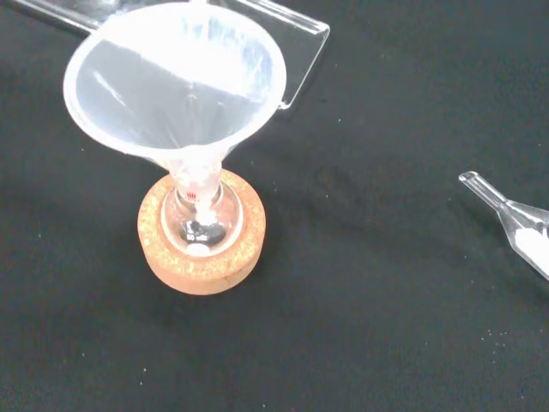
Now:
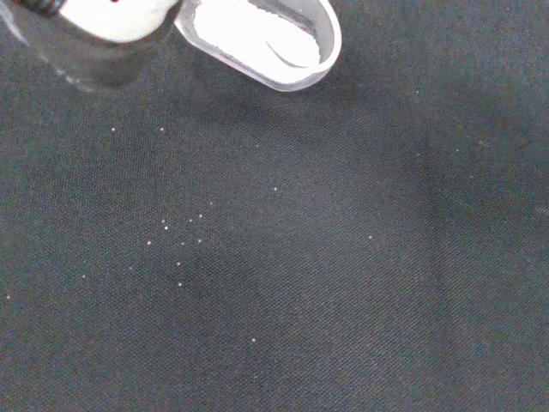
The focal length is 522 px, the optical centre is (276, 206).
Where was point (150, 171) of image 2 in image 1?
[494, 300]
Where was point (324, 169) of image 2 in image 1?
out of view
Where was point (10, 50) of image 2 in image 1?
[439, 226]
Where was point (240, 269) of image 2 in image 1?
[530, 359]
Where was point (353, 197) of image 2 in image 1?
out of view
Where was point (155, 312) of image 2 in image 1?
[492, 366]
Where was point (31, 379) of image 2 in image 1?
[442, 375]
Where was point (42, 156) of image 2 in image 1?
[450, 281]
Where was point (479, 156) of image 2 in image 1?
out of view
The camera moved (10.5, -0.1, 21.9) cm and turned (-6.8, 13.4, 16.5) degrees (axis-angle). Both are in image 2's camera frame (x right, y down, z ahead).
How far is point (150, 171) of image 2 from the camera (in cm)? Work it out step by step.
In image 1: (494, 300)
Lens distortion: small
Corrected for the turn = (494, 300) rotated by (6.8, -13.4, -16.5) degrees = (369, 190)
Parallax in x = 369 − 150 = 219 px
Pixels from centre = 369 − 276 = 93 px
Depth = (focal length × move right − pixels from centre × move ahead) ÷ parallax = (522 × 10.5 − 93 × 21.9) ÷ 219 = (5481 − 2036.7) ÷ 219 = 3444.3 ÷ 219 = 15.7 cm
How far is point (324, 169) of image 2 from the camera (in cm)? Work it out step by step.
In image 1: out of view, so can't triangulate
Depth by eye ≈ 17.4 cm
